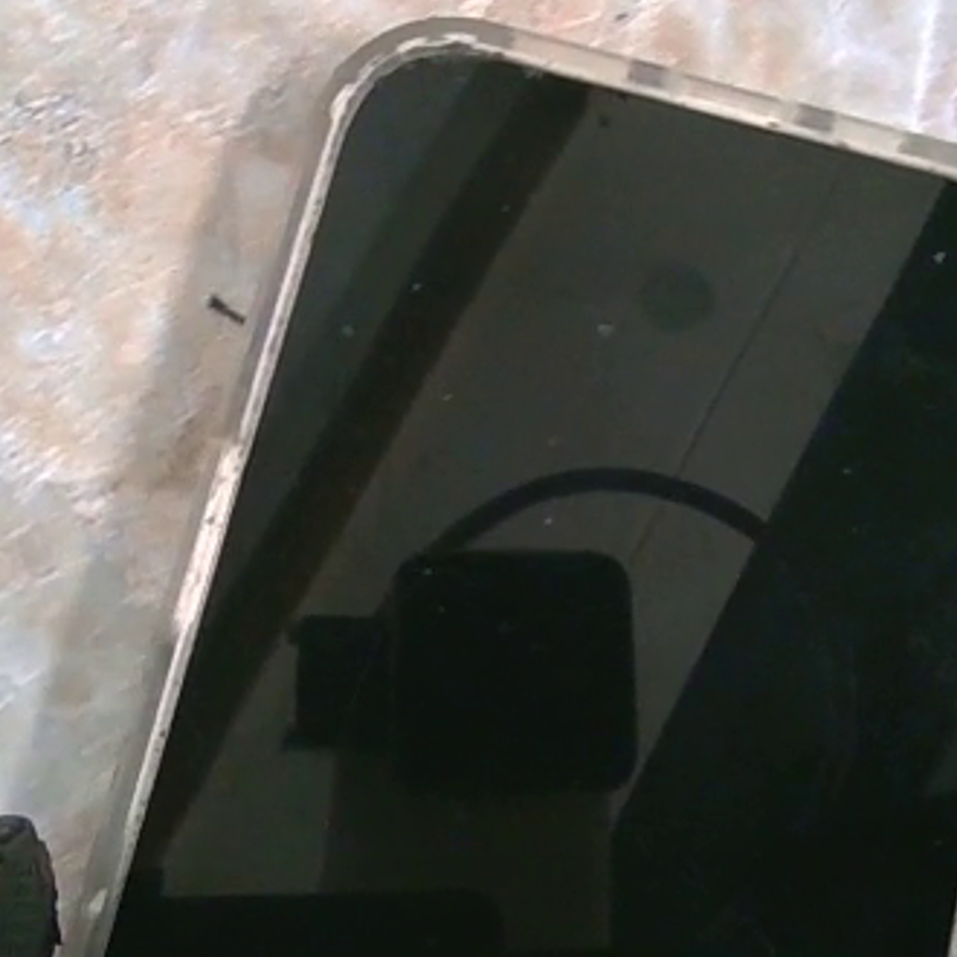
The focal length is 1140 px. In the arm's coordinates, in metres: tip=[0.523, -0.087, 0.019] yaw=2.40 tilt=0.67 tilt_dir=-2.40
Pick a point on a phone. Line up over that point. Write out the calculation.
Phone: at (572, 787)
Where the gripper would land: (551, 871)
Error right in the image ~ 0.002 m
Error up in the image ~ 0.008 m
Image right, in the arm's axes = (cos(yaw), sin(yaw)) = (cos(2.40), sin(2.40)) = (-0.737, 0.675)
Image up, in the arm's axes = (-sin(yaw), cos(yaw)) = (-0.675, -0.737)
Move = error right * image right + error up * image up = 0.002 * (-0.737, 0.675) + 0.008 * (-0.675, -0.737) = (-0.007, -0.005) m
New position = tip + move = (0.523, -0.087) + (-0.007, -0.005) = (0.516, -0.092) m
Distance to move = sqrt((-0.007)**2 + (-0.005)**2) = 0.009 m
Lined up before moving (within 0.02 m)? 0.009 < 0.02, so yes
